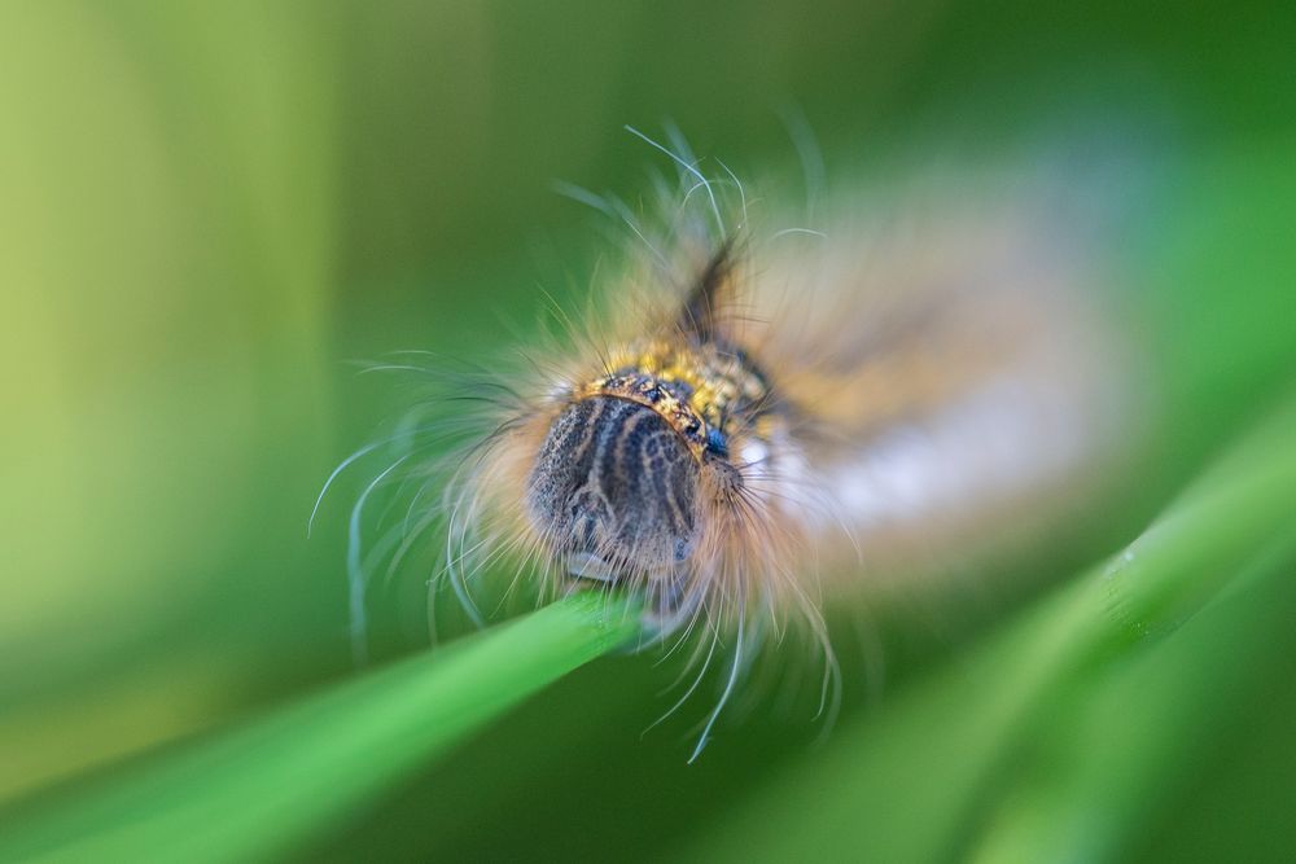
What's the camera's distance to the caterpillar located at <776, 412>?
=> 1.5 in
